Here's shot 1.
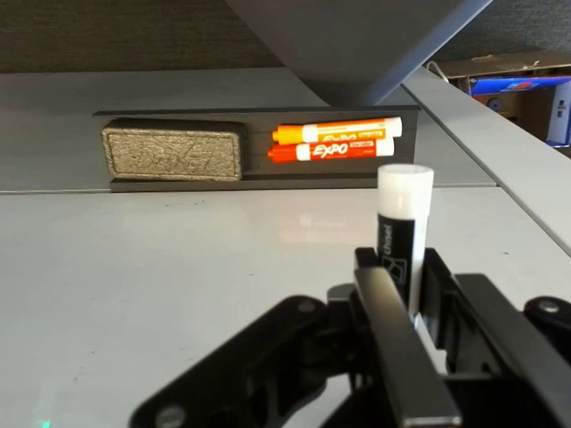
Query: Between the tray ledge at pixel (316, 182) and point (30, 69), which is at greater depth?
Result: point (30, 69)
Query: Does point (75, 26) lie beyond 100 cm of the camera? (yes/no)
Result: yes
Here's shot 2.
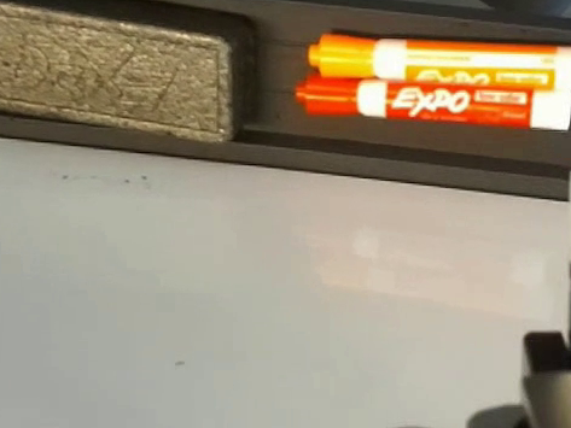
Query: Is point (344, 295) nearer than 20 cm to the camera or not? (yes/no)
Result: no
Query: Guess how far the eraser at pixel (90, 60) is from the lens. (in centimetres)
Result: approximately 41.0 cm
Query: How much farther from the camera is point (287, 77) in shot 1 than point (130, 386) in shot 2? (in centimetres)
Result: 82.7 cm
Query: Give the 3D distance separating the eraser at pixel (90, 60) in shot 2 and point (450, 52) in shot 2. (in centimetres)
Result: approximately 15.6 cm
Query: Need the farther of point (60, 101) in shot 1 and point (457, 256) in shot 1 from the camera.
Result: point (60, 101) in shot 1
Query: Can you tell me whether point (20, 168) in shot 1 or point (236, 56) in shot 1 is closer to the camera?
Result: point (20, 168) in shot 1
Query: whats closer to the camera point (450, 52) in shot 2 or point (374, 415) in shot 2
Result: point (374, 415) in shot 2
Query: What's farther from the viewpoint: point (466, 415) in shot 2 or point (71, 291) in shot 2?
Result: point (71, 291) in shot 2
